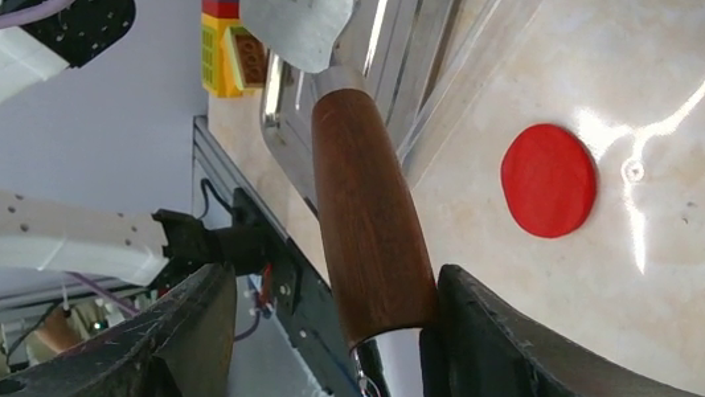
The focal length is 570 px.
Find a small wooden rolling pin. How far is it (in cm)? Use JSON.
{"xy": [382, 275], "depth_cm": 13.2}
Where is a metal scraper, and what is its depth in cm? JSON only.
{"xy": [296, 12], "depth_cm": 22.1}
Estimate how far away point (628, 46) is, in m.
0.272
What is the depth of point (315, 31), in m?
0.212
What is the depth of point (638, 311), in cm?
28.6
